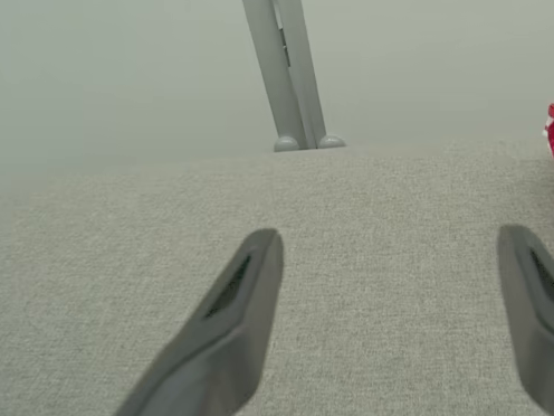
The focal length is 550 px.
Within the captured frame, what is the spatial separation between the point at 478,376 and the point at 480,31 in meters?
0.54

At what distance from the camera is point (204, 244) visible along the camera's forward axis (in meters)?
0.39

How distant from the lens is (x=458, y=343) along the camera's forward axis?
0.865 feet

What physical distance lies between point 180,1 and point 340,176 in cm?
44.7

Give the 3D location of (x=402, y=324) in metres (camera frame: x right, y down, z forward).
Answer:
(0.065, 0.061, 0.283)

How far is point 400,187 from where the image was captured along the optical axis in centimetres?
39.9

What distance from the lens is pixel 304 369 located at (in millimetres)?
276

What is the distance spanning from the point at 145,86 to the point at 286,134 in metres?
0.21

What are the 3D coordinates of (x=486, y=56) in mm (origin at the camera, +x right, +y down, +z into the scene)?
(271, -197, 683)

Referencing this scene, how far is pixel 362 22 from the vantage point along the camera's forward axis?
0.70 metres

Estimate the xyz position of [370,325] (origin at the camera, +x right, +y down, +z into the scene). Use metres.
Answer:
(0.049, 0.063, 0.288)

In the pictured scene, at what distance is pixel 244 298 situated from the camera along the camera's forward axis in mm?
90

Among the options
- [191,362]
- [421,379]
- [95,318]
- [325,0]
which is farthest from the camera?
[325,0]

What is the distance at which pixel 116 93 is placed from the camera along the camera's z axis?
2.826 feet

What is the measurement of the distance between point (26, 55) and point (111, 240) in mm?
559

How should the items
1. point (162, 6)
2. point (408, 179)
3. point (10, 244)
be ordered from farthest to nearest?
point (162, 6) > point (10, 244) > point (408, 179)

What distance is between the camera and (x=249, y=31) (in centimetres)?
76.0

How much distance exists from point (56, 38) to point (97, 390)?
667 mm

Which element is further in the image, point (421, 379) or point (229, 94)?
point (229, 94)

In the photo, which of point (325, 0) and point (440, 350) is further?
point (325, 0)

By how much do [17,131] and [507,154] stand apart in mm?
793

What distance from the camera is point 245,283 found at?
0.310ft
